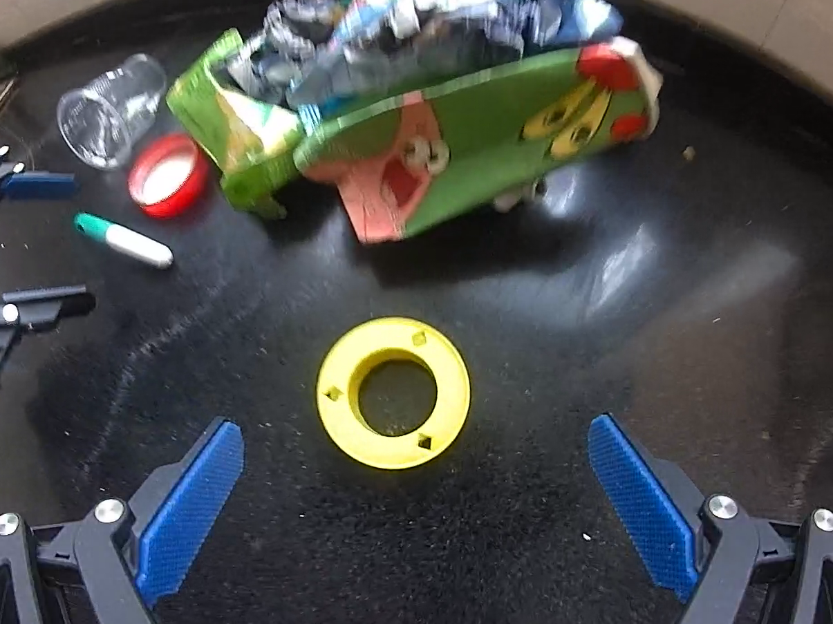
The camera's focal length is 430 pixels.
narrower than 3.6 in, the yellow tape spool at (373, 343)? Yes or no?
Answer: Yes.
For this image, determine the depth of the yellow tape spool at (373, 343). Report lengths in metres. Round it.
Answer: 0.16 m.
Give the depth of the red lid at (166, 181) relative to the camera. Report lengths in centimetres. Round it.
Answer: Approximately 21 cm.
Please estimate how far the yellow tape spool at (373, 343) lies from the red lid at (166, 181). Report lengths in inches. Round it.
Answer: I get 7 in.
